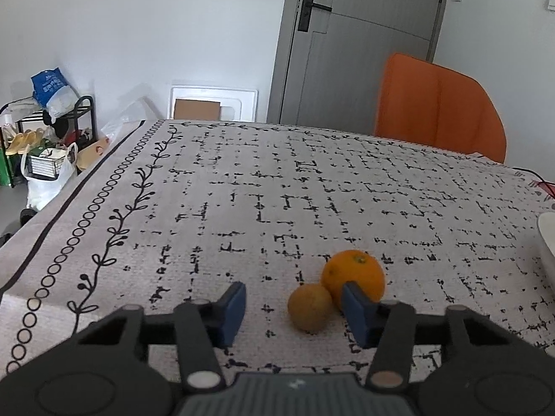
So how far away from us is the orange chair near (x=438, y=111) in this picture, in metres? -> About 0.767 metres.
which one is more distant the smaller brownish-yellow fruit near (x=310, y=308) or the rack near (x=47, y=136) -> Probably the rack.
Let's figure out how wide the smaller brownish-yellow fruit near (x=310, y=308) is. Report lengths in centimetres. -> About 2.5 centimetres.
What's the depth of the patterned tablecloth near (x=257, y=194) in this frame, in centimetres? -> It's 27.3 centimetres away.
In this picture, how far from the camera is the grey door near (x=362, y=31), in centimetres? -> 142.3 centimetres, roughly.
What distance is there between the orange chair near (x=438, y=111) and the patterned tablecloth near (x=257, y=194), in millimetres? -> Just about 706 millimetres.
